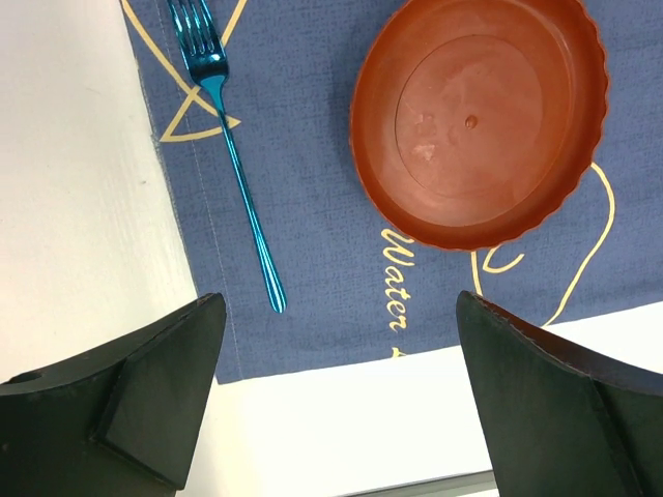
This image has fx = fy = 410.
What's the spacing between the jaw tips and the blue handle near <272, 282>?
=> 0.151 metres
